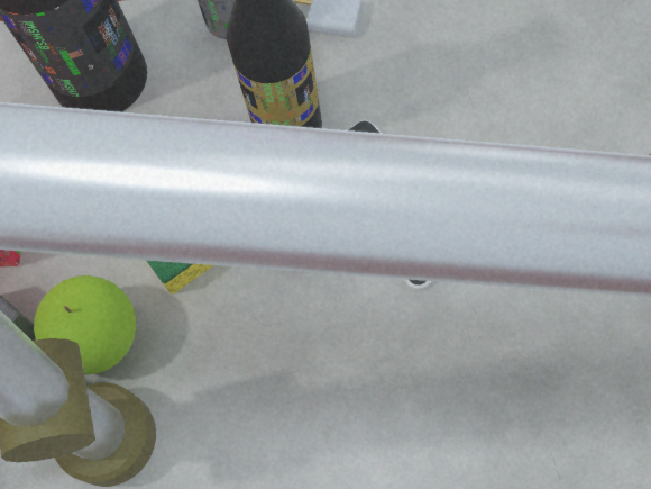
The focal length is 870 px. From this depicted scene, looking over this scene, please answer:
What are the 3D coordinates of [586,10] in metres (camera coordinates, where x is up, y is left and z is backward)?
(0.207, -0.231, -0.782)

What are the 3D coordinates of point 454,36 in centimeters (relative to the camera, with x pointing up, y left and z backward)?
(18.5, -11.4, -78.3)

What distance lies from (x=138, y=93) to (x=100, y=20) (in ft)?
0.36

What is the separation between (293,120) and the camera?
70.0cm

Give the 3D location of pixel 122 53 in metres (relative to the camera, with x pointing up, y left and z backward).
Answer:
(0.161, 0.170, -0.729)

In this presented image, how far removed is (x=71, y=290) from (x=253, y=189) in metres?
0.44

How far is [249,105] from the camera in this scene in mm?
692

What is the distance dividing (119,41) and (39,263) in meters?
0.20

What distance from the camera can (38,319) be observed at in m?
0.65

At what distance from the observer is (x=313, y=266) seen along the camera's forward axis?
10.00 inches

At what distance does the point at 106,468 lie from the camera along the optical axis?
62.9 cm

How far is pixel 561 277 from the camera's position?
257mm

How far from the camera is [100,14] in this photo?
2.215 ft

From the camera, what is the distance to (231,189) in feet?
0.79

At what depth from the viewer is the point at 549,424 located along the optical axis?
0.65m
